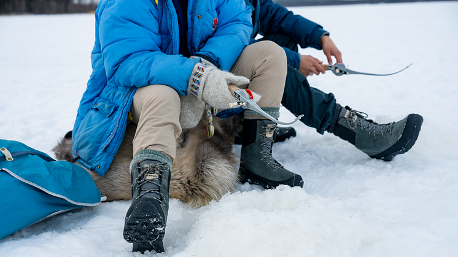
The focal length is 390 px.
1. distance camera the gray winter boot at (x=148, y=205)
1.14m
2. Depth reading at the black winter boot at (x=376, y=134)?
1.70m
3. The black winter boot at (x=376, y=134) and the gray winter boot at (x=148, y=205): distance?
1.06m
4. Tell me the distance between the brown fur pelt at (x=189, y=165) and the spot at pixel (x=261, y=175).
0.29m
